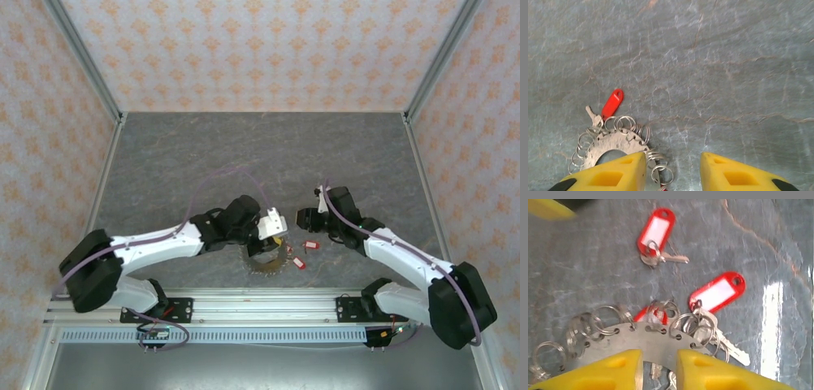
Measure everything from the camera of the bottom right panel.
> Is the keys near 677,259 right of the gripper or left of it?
right
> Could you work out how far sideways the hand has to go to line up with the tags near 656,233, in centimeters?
left 0.3
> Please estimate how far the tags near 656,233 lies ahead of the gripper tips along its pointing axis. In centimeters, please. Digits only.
14.8
